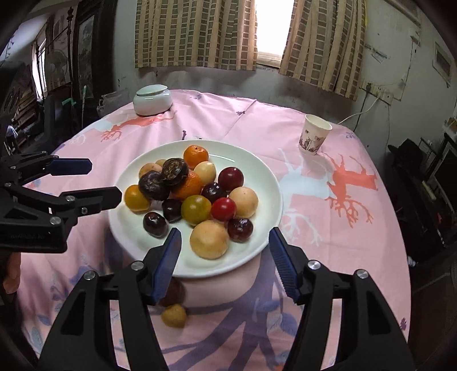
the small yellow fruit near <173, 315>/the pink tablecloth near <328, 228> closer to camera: small yellow fruit
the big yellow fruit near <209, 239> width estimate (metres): 0.046
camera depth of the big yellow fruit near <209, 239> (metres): 0.184
